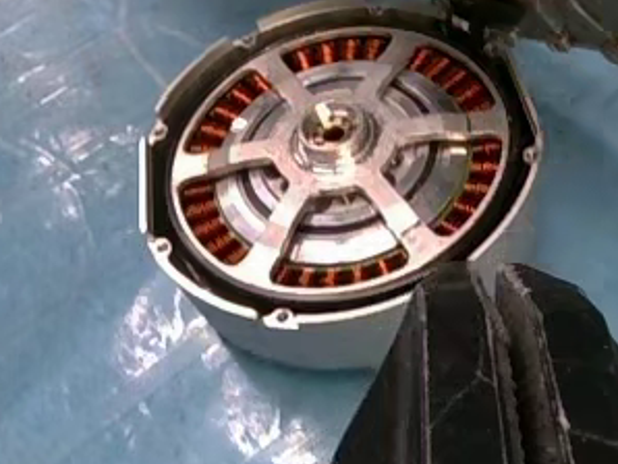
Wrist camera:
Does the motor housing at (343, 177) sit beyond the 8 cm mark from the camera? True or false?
True.

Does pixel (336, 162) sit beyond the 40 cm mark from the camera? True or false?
False.

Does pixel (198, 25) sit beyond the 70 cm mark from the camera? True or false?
False.

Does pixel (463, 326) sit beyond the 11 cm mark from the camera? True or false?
False.

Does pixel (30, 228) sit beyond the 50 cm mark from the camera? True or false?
False.

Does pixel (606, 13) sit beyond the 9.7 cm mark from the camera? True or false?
True.

